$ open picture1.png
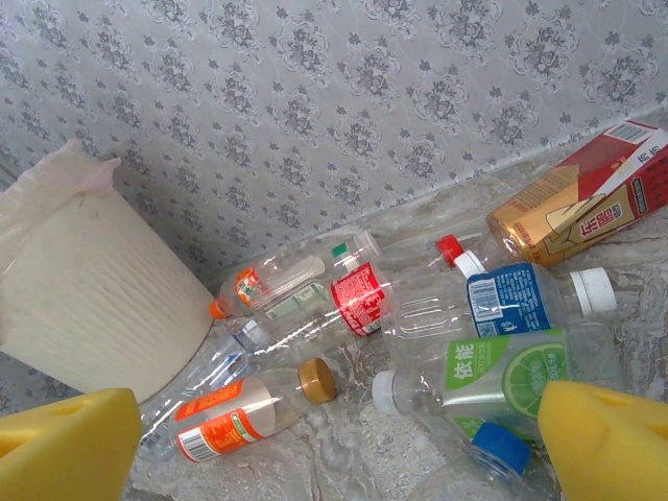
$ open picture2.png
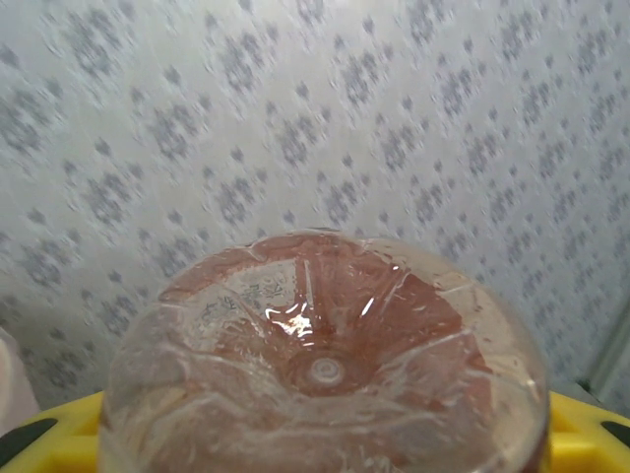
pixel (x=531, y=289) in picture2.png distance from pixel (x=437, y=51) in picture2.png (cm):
40.6
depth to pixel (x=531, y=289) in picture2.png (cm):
60.6
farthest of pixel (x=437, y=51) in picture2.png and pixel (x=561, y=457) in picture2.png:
pixel (x=437, y=51) in picture2.png
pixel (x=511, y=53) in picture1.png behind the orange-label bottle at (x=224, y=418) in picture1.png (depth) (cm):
7.4
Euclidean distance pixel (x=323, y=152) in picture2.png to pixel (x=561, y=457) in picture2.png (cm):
36.5
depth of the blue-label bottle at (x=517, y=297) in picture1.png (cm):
27.3
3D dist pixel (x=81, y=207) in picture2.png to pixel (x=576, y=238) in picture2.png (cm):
65.9
